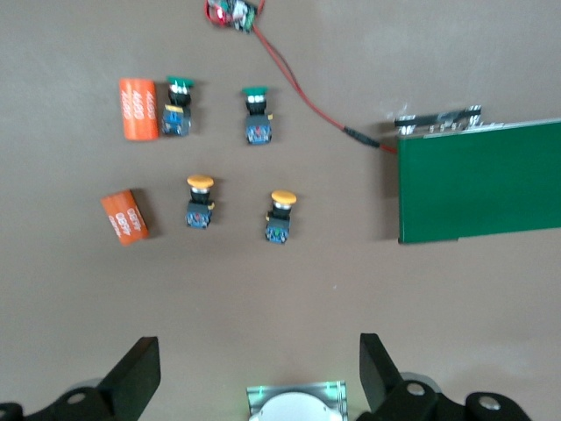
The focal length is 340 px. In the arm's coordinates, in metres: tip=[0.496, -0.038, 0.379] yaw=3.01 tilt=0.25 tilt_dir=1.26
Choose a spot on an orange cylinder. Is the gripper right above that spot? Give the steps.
Orange cylinder: at (138, 110)
Spot straight below the gripper: (286, 173)
Error right in the picture ≈ -0.202 m
Error up in the picture ≈ 0.100 m
Picture right, in the arm's axes = (cos(yaw), sin(yaw)) = (cos(3.01), sin(3.01)) = (-0.991, 0.131)
Picture up, in the arm's axes = (-sin(yaw), cos(yaw)) = (-0.131, -0.991)
Move = error right * picture right + error up * picture up = -0.202 * (-0.991, 0.131) + 0.100 * (-0.131, -0.991) = (0.187, -0.126) m
Target = tip + move = (0.496, -0.038) + (0.187, -0.126) = (0.683, -0.164) m
Distance to move = sqrt(0.187^2 + (-0.126)^2) = 0.225 m
Lined up (within 0.02 m)? 0.225 >= 0.02, so no
